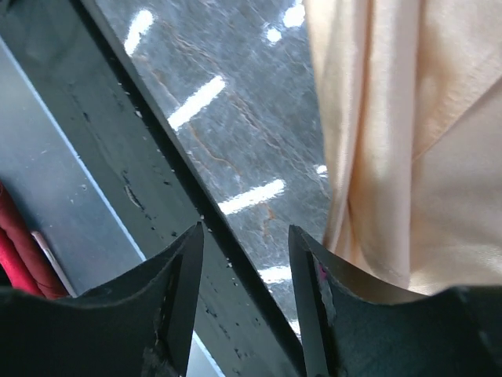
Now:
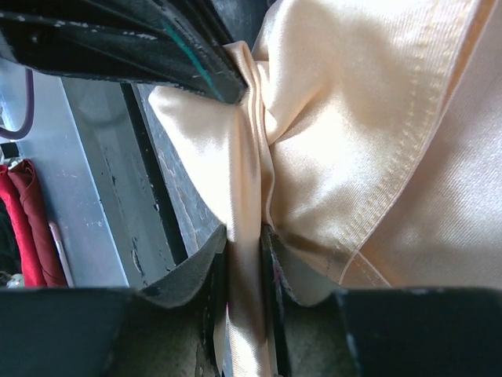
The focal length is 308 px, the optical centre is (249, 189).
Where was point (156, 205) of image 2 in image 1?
[137, 113]
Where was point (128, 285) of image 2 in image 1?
[131, 238]
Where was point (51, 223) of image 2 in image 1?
[33, 232]
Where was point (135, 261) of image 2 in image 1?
[131, 198]
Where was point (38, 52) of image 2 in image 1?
moved
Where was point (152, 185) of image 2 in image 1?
[128, 92]
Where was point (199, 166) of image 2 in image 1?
out of view
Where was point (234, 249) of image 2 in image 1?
moved
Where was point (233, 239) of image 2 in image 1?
moved
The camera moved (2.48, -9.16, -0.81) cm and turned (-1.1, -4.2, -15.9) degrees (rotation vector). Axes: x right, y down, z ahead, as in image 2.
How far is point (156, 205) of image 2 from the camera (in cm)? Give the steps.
Match in image 1: (137, 113)
Lens distortion: small
With the camera's turn undone = (137, 113) rotated by (1.1, 4.2, 15.9) degrees = (186, 84)
Parallax in y = 84 - 205 = -121 px
Pixels from centre = 84 - 189 = -105 px
Depth = (focal length * move down - pixels from centre * move ahead) / parallax = (308 * (-9.16) - (-105) * (-0.81)) / (-121) = (-2821.28 - 85.05) / (-121) = -2906.33 / (-121) = 24.0 cm
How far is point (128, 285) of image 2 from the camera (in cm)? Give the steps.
Match in image 1: (131, 238)
Lens distortion: small
With the camera's turn undone = (131, 238) rotated by (1.1, 4.2, 15.9) degrees = (148, 201)
Parallax in y = 201 - 285 = -84 px
Pixels from centre = 201 - 189 = 12 px
Depth = (focal length * move down - pixels from centre * move ahead) / parallax = (308 * (-9.16) - 12 * (-0.81)) / (-84) = (-2821.28 - (-9.72)) / (-84) = -2811.56 / (-84) = 33.5 cm
